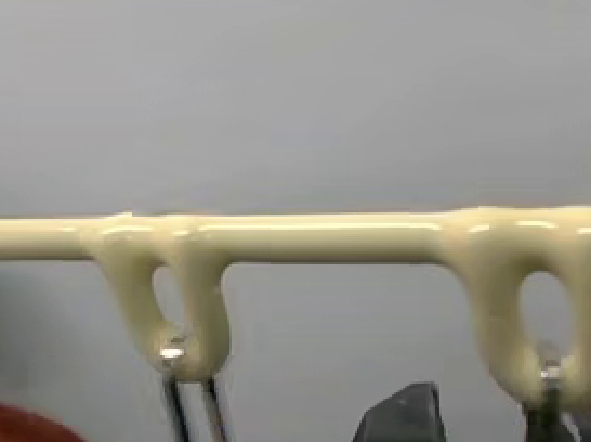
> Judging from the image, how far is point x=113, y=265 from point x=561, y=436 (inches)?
That's roughly 2.6 inches.
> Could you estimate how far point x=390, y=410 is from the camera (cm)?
It's 8.5 centimeters away.
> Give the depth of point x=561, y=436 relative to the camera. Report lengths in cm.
8.2 centimeters.
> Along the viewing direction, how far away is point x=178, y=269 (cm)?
It's roughly 10.9 centimeters from the lens.
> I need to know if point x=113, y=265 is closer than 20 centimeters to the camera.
yes
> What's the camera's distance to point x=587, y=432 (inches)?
Roughly 3.1 inches from the viewpoint.
